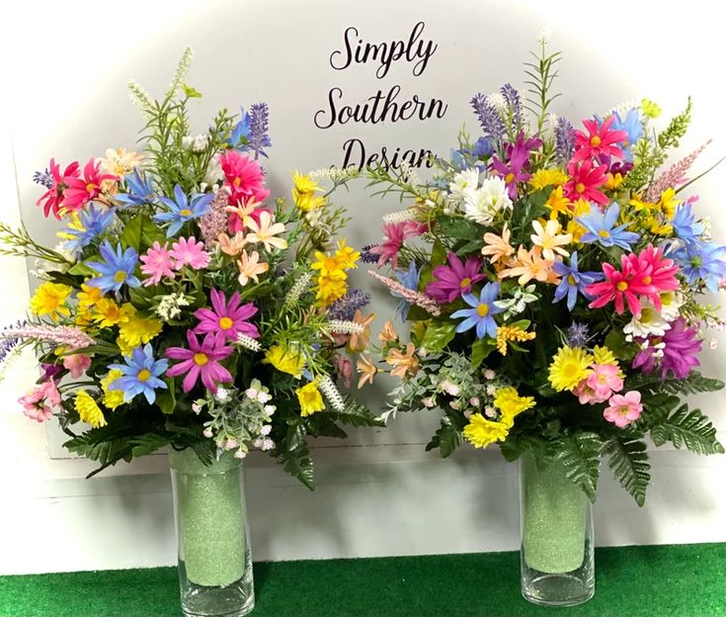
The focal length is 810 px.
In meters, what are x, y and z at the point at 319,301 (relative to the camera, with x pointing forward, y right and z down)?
(1.13, -0.06, -0.01)

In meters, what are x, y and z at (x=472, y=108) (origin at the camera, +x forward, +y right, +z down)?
(1.35, 0.18, -0.33)

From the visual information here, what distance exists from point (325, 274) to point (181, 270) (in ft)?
0.66

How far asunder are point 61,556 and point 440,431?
0.77m

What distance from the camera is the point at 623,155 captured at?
1.11 meters

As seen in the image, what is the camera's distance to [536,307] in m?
1.07

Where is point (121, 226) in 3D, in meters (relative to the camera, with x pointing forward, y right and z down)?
(1.17, -0.35, -0.12)

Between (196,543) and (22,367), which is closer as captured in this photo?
(196,543)

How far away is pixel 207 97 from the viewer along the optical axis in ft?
4.42

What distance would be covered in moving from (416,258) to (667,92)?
541 millimetres

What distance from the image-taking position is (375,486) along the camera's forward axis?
1443 mm

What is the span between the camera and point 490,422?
1052 millimetres

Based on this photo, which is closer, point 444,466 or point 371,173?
point 371,173

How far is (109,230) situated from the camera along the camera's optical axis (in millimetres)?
1126

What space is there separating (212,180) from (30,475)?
70cm

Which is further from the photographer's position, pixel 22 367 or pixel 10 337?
pixel 22 367

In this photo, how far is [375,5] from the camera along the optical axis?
1328mm

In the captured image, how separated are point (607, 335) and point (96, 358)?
686 mm

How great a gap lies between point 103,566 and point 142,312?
665 mm

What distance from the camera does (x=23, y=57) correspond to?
1351 mm

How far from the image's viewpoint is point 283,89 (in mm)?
1347
